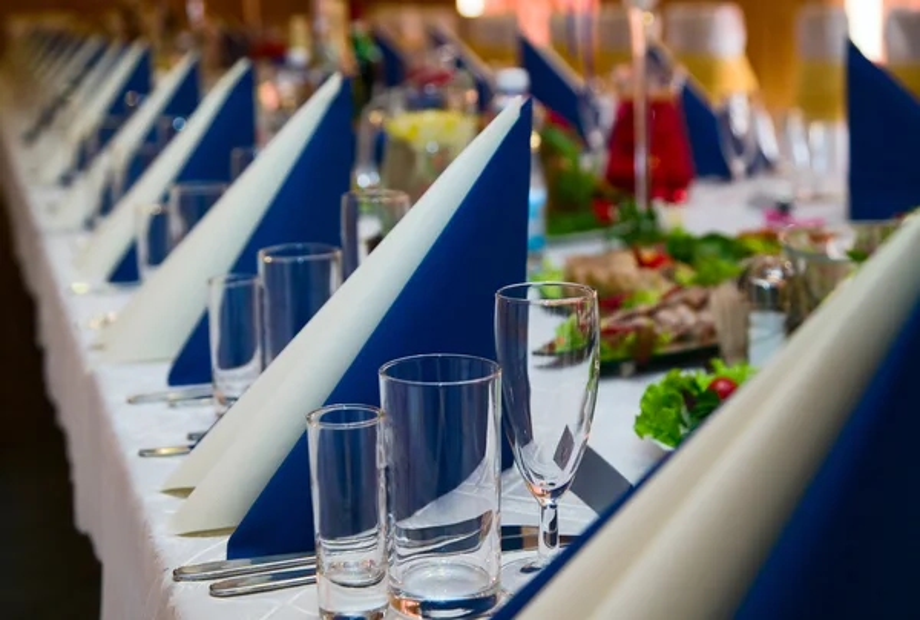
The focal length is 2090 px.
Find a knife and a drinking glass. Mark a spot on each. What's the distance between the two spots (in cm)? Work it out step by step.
Knife: pixel (287, 562), depth ≈ 106.0 cm
Drinking glass: pixel (548, 396), depth ≈ 100.8 cm
Difference across the image ≈ 15.6 cm
Depth difference = 106.0 - 100.8 = 5.2 cm
Straight-line distance = √(difference across the image² + depth difference²) = √(15.6² + 5.2²) = 16.4 cm
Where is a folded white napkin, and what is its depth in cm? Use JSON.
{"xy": [321, 353], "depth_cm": 113.3}
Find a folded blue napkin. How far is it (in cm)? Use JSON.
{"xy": [417, 330], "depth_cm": 113.0}
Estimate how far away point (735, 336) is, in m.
1.38
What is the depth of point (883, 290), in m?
0.83
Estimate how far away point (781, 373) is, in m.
0.83
